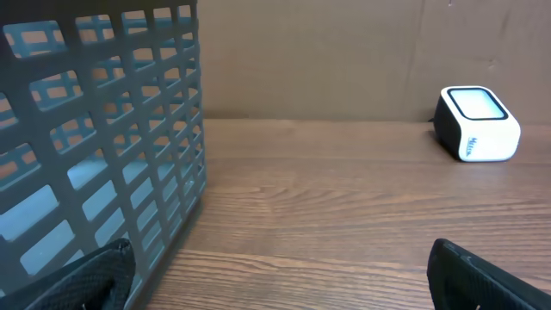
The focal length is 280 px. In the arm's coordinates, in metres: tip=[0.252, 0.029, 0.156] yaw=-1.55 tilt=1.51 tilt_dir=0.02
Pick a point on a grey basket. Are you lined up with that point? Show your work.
Grey basket: at (104, 173)
Spot straight below the gripper: below the picture
Gap right in the picture: about -0.102 m
Gap up in the picture: about 0.074 m
Picture right, in the arm's axes = (cos(yaw), sin(yaw)) = (cos(-1.55), sin(-1.55)) = (0.021, -1.000)
Picture up, in the arm's axes = (-sin(yaw), cos(yaw)) = (1.000, 0.021)
Move = gap right * picture right + gap up * picture up = -0.102 * (0.021, -1.000) + 0.074 * (1.000, 0.021) = (0.072, 0.104) m
Target = tip + move = (0.252, 0.029) + (0.072, 0.104) = (0.324, 0.133) m
Distance to move = sqrt(0.072^2 + 0.104^2) = 0.126 m
Lined up (within 0.02 m)? 0.126 >= 0.02, so no
